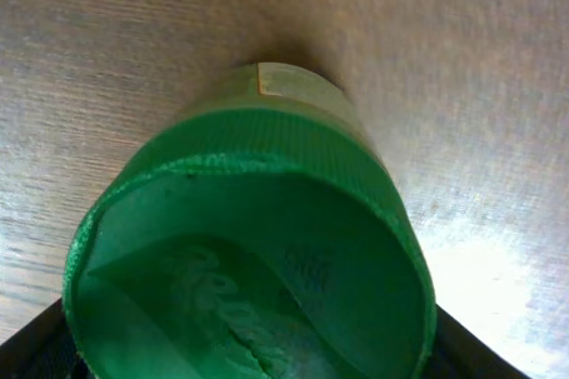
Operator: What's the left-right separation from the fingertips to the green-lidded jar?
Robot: 0.2 cm right
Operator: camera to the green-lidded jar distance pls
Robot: ~7.3 cm
